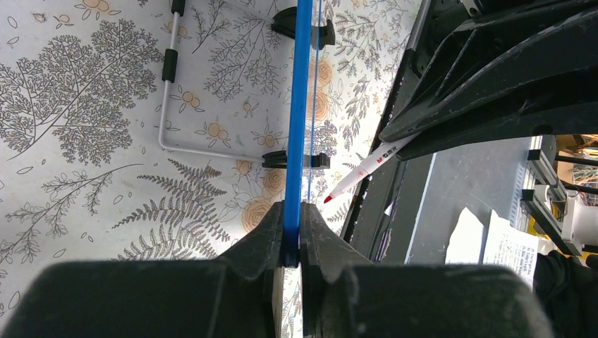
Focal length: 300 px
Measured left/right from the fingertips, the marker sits 6 centimeters right.
